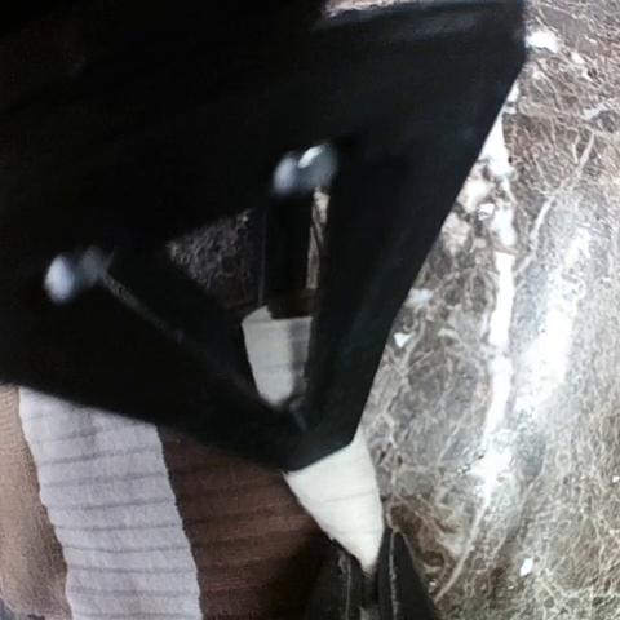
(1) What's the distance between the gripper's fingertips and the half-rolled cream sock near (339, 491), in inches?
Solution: roughly 0.6 in
